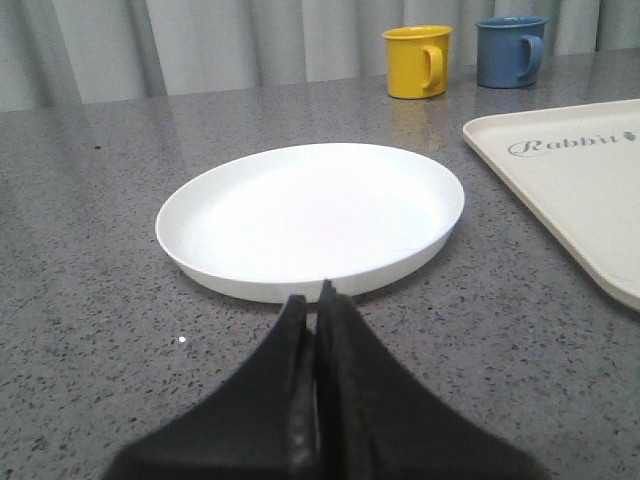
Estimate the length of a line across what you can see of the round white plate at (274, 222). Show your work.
Real span ≈ 17.0 cm
Opposite edges: (162, 247), (463, 197)
Span in the image = √((463 − 162)² + (247 − 197)²) = 305 px
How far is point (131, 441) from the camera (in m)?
0.178
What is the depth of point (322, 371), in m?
0.102
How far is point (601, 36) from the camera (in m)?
0.705
